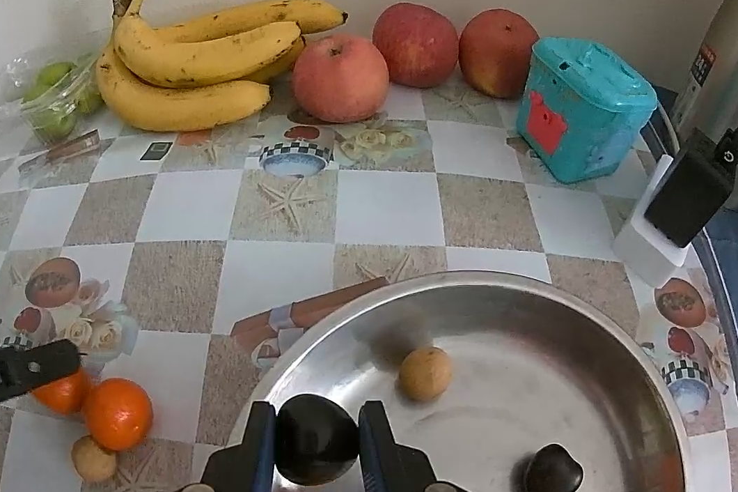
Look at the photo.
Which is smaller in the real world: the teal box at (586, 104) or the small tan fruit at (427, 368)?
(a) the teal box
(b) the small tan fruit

(b)

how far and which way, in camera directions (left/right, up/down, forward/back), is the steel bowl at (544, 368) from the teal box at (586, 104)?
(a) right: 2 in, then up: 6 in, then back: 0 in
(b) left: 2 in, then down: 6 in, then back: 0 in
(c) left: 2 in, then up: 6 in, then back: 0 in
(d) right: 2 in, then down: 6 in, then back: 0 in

(b)

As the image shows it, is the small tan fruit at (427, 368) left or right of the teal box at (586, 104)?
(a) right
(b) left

(b)

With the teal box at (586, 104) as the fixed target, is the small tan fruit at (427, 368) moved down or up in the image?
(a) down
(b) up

(b)

